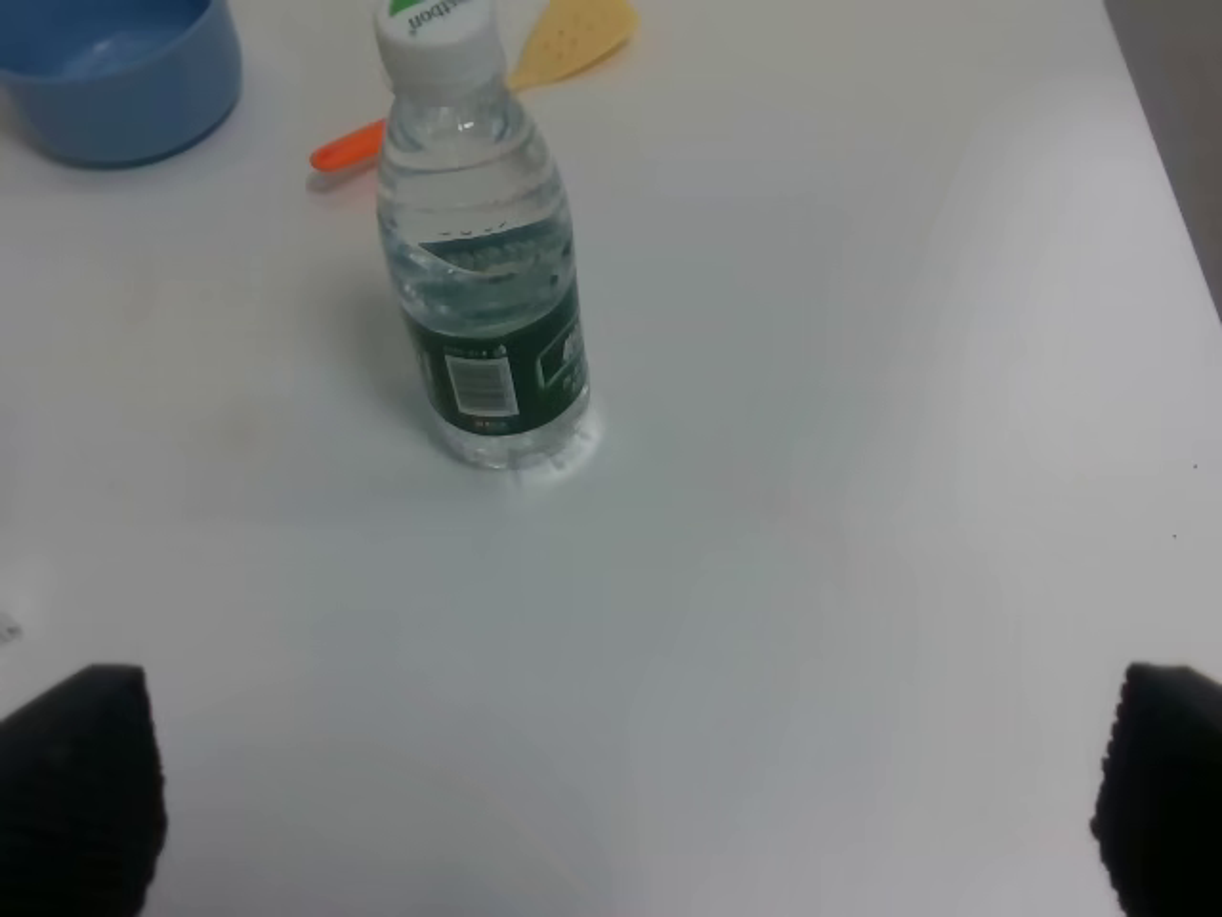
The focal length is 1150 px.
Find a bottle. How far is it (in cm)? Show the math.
Location: (472, 205)
Endpoints: (383, 241), (569, 221)
Apparent span = √((569 - 383)² + (241 - 221)²) = 187 px
True span ≈ 5.7 cm
Distance = focal length × true span / apparent span = 1150 × 5.7 / 187 = 35.1 cm
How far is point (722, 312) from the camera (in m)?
0.47
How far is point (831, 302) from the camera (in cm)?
47.4
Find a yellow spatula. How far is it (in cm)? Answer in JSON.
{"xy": [579, 33], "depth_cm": 57.8}
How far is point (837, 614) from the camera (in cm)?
39.3
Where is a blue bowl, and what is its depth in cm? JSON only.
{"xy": [117, 81], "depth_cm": 48.8}
